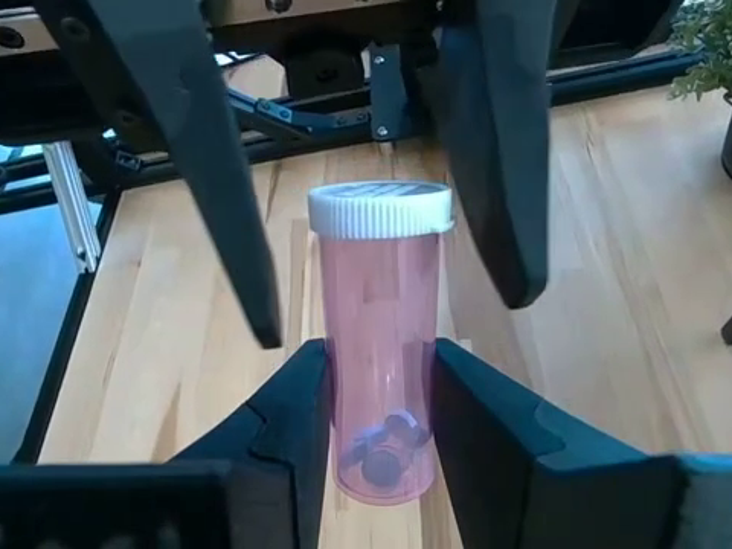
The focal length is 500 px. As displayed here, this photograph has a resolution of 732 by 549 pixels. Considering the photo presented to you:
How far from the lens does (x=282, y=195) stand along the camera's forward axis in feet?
1.567

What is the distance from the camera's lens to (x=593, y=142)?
0.432 meters

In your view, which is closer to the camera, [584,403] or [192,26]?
[192,26]

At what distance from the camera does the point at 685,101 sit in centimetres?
43.2

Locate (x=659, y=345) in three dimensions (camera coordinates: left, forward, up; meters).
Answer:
(-0.192, 0.336, -0.047)

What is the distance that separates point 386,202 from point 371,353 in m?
0.029

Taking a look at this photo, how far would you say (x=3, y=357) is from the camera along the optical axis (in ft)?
5.009

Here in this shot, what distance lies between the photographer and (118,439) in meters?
0.382

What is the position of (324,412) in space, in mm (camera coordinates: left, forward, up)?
(8, 87, -24)

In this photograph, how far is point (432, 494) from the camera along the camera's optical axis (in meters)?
0.317

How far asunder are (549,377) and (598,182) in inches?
6.81

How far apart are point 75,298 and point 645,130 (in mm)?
541

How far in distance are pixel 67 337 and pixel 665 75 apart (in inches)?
23.09

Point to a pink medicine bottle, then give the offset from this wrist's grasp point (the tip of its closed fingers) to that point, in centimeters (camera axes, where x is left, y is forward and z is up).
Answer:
(382, 351), offset (0.1, -1.5, 0.4)

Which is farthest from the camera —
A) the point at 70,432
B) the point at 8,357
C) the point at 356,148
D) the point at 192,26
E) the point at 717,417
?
the point at 8,357

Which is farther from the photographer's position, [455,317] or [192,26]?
[455,317]

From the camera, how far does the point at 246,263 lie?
3.68 inches

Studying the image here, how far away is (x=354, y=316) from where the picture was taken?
94 millimetres
